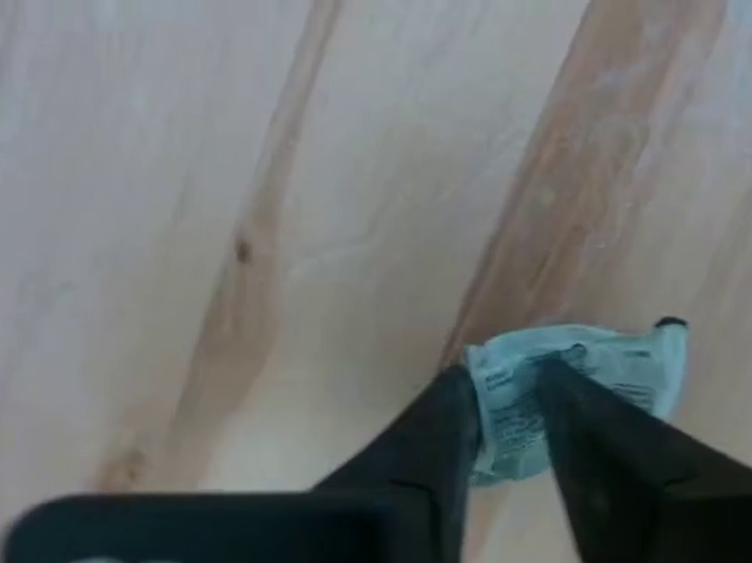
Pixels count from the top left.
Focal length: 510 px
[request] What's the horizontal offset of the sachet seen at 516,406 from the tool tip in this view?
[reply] Roughly 0.2 cm to the right.
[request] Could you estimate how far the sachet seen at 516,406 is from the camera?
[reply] The depth is 9.7 cm.
